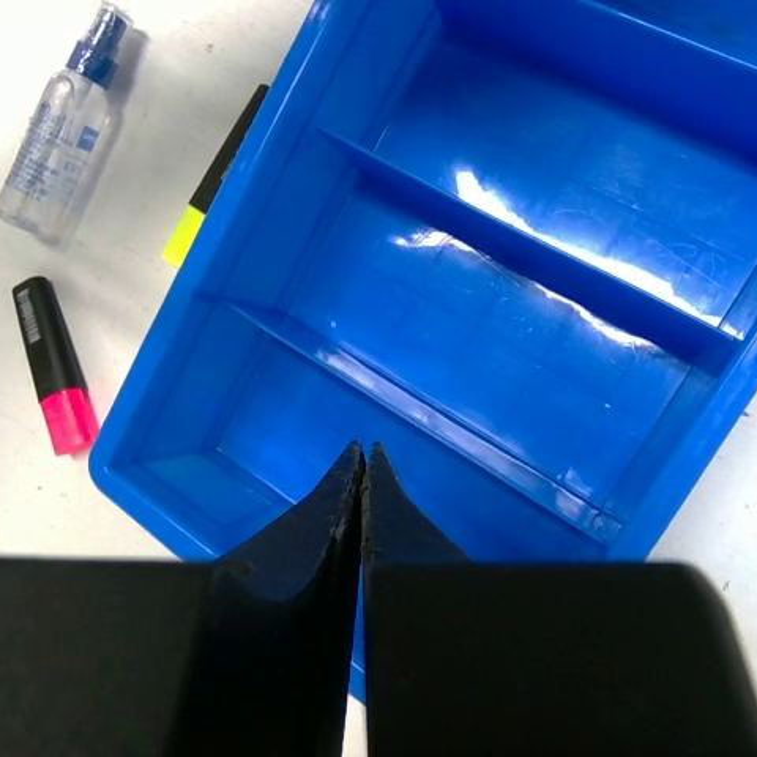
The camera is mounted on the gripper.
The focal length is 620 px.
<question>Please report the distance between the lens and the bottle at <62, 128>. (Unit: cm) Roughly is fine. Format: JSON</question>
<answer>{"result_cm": 34}</answer>
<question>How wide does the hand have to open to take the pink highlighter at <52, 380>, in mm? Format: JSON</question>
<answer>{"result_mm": 25}</answer>
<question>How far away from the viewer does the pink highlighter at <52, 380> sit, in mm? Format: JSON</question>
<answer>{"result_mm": 351}</answer>
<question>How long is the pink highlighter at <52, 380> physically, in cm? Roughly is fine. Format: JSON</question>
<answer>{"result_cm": 11}</answer>
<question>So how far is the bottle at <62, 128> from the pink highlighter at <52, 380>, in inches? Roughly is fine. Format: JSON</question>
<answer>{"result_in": 6}</answer>
